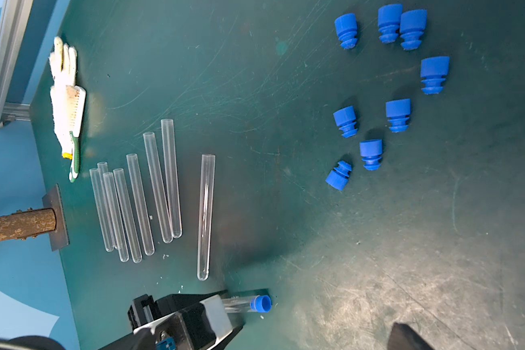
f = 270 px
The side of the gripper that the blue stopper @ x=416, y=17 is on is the right.
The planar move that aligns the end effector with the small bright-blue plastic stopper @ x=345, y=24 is 5.7 centimeters to the right and 10.1 centimeters up.
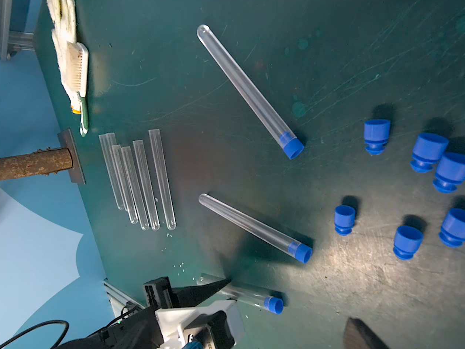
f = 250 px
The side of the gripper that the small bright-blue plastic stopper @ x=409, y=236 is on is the right.
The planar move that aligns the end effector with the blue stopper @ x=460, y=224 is 12.6 centimeters to the right and 0.9 centimeters up.
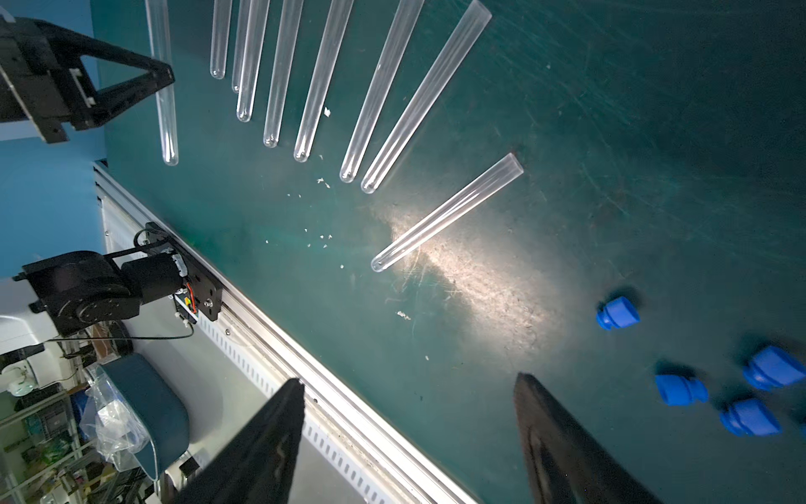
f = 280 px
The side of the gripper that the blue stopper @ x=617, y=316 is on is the right.
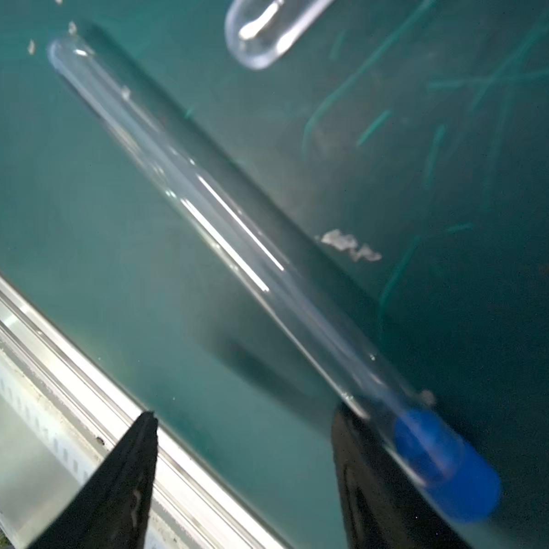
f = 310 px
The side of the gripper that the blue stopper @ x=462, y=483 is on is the right.
